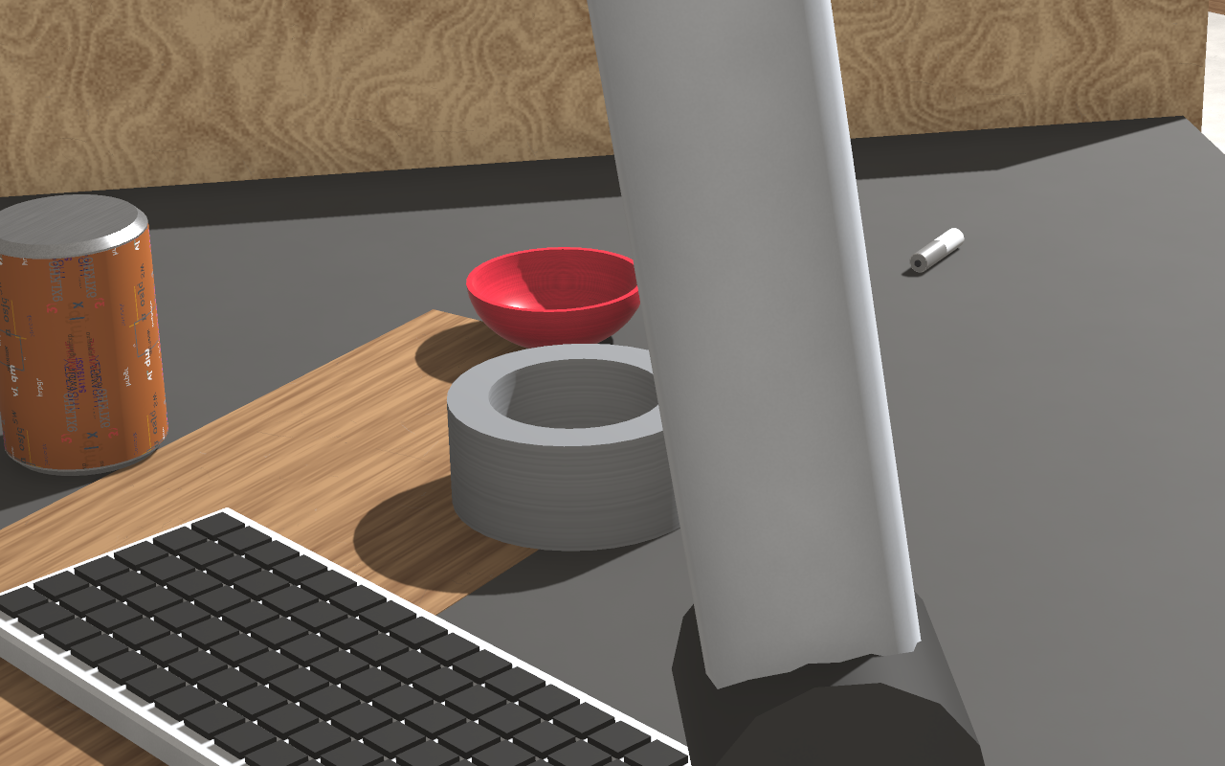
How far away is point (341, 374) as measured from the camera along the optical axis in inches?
53.64

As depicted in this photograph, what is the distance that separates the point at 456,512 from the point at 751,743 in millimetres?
502

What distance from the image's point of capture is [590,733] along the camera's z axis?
1011 millimetres

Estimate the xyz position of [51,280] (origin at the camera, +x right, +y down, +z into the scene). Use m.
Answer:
(-0.243, -0.045, 1.222)

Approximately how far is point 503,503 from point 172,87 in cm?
52.2

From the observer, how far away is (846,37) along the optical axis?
165.2cm

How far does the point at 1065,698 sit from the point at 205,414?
1.512ft

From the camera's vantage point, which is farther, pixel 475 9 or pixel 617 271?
pixel 475 9

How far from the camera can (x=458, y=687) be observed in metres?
1.04

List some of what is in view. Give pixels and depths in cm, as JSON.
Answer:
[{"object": "bowl", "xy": [555, 289], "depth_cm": 142.6}, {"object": "battery", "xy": [936, 250], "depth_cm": 147.4}]

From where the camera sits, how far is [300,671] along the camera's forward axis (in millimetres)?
1055

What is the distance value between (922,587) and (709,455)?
445mm

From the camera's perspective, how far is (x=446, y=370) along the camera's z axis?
1.36 m

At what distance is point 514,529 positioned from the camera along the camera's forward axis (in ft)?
3.88

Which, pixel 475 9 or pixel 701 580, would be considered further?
pixel 475 9

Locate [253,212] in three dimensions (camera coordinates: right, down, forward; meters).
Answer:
(-0.202, -0.096, 1.585)

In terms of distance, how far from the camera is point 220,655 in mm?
1070

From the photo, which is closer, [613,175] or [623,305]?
[623,305]
